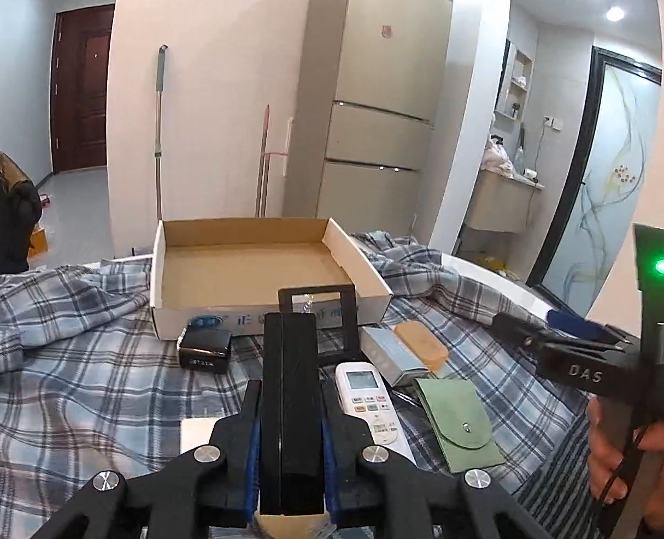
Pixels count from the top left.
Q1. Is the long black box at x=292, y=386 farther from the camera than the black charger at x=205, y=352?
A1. no

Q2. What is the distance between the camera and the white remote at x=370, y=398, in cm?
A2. The depth is 25.3 centimeters.

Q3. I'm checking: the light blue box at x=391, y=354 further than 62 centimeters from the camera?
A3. no

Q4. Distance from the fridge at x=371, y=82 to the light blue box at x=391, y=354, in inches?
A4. Around 49.3 inches.

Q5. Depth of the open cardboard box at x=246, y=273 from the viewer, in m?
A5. The open cardboard box at x=246, y=273 sits about 0.395 meters away.

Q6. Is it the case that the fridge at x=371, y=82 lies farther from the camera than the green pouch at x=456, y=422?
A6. yes

